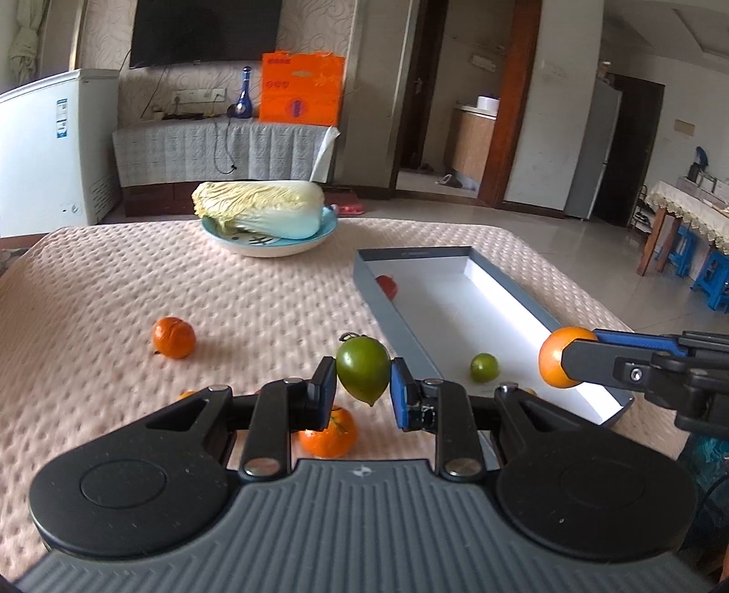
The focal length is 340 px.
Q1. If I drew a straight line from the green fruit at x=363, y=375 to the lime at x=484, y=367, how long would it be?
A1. It comes to 17.8cm.

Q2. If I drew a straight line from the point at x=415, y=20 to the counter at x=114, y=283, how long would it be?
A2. It comes to 229.4cm.

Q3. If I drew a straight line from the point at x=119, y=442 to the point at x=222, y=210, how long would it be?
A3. It comes to 44.3cm.

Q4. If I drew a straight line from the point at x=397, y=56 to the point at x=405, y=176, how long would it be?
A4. It comes to 135.4cm.

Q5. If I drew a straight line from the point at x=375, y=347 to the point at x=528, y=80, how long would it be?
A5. It comes to 284.0cm.

